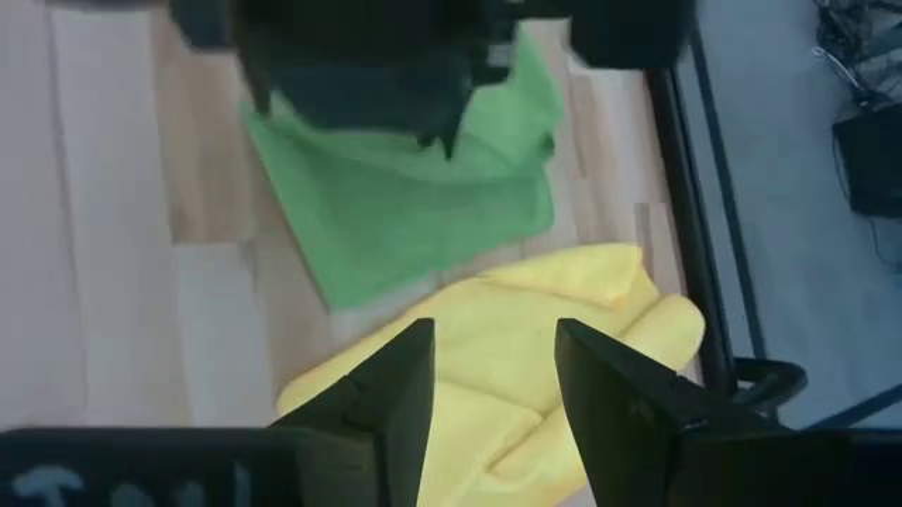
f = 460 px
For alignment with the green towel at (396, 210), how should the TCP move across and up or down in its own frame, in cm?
Left 4.9 cm / down 2.3 cm
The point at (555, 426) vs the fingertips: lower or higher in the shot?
Lower
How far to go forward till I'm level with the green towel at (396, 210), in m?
0.201 m
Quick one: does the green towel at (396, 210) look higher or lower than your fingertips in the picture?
Higher
